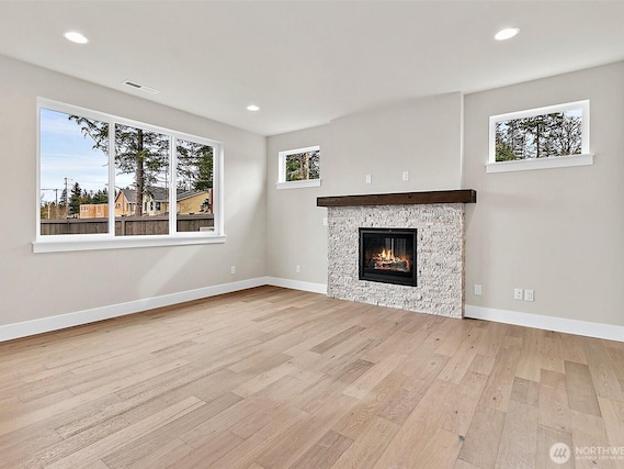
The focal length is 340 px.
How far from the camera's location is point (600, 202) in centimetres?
359

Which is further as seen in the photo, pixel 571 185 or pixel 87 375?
pixel 571 185

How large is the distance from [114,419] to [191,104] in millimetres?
3867

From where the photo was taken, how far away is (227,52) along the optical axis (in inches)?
124

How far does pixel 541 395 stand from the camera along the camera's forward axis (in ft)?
7.74

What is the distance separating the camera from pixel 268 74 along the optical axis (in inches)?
143

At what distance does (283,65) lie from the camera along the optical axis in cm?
344

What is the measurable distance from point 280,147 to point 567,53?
4.15 m

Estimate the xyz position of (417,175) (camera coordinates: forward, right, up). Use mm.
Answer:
(4580, 1395, 788)

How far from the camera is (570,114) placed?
12.4ft

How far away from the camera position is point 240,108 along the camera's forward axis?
4700mm

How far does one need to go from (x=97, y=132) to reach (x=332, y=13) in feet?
10.3

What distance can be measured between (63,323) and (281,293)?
291cm

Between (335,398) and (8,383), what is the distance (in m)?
2.35

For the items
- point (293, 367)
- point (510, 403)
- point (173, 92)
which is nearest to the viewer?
point (510, 403)

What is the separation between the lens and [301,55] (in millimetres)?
3229

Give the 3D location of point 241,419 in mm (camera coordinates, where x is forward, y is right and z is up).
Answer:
(2009, -420, -1097)

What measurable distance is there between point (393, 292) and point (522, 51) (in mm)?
3019

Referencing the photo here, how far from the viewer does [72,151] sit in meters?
3.81

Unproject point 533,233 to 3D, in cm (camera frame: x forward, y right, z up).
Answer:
(391, 248, 1)

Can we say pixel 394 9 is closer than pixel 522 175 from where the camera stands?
Yes

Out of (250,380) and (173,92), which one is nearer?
(250,380)

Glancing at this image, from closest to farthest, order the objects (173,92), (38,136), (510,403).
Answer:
1. (510,403)
2. (38,136)
3. (173,92)
